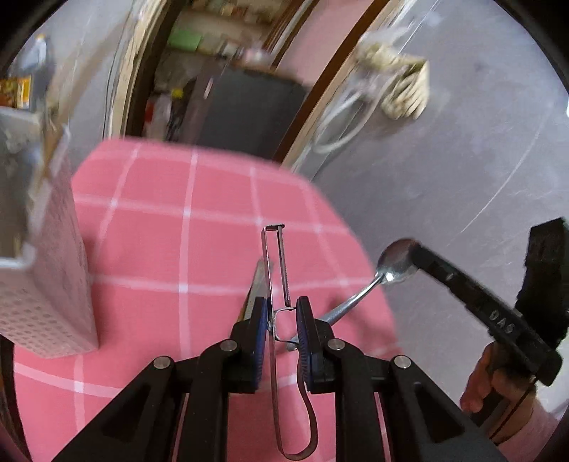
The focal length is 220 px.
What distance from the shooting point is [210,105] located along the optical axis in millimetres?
831

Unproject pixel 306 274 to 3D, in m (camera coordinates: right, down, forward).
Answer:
(0.034, 0.035, 0.284)

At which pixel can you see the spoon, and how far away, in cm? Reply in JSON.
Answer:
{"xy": [391, 265], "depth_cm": 18.1}

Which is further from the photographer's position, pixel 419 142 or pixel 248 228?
pixel 419 142

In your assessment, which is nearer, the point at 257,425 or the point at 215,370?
the point at 215,370

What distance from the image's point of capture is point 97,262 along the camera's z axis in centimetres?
16.5

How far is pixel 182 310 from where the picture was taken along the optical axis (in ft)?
0.612

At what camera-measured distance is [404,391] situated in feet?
0.166

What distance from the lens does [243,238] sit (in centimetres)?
28.1

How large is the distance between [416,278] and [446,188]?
0.955 feet

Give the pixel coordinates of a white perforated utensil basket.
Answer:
(46, 270)

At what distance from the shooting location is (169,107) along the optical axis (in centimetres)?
112.2

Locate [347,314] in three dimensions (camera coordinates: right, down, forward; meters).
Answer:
(0.086, 0.086, 0.264)

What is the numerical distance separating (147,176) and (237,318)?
229 mm

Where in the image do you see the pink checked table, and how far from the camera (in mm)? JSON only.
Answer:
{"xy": [149, 249], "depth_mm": 208}

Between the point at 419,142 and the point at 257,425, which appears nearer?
the point at 257,425

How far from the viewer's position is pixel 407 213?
0.610 metres

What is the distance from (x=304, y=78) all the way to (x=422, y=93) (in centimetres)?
82.6

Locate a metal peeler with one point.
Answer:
(276,263)

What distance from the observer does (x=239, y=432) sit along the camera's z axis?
0.131 metres

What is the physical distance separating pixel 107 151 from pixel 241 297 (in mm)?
323
